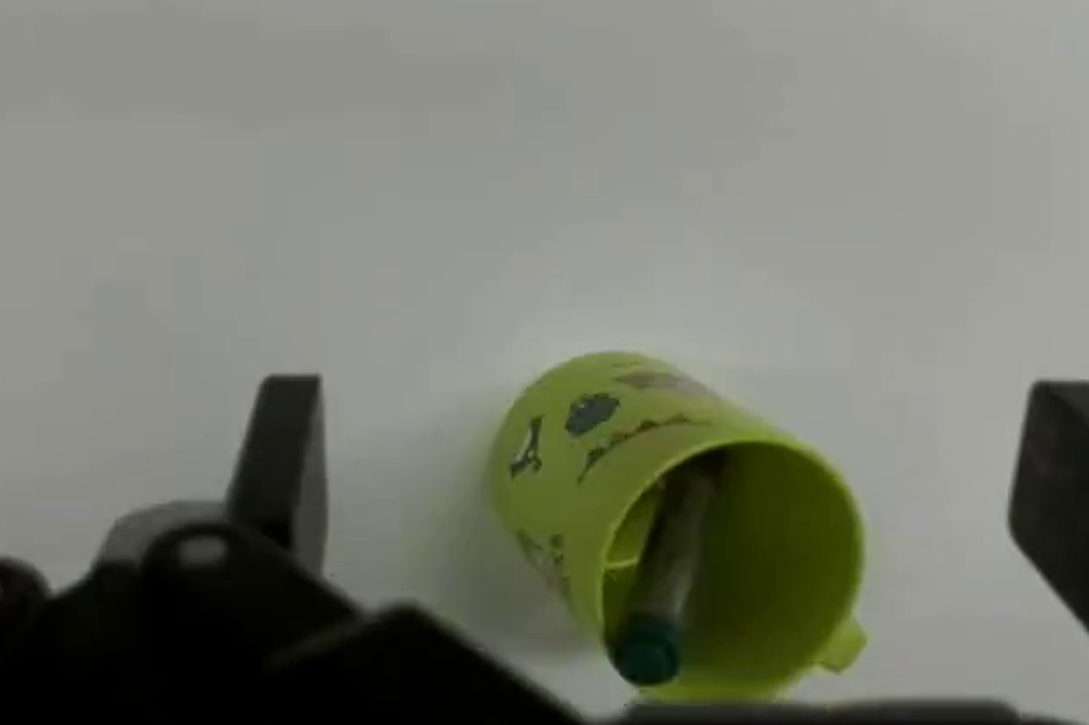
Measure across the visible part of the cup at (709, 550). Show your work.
True size ≈ 12.3 cm
Edges: (542, 378), (824, 668)
Size in the image = √((824 - 542)² + (668 - 378)²) = 405 px
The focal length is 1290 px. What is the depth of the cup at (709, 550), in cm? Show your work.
Depth = focal length × true size / size in the image = 1290 × 12.3 / 405 = 39.2 cm
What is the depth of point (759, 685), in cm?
36.0
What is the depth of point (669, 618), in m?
0.343
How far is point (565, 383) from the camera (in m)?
0.420
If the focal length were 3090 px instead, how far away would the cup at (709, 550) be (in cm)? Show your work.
Depth = focal length × true size / size in the image = 3090 × 12.3 / 405 = 93.8 cm
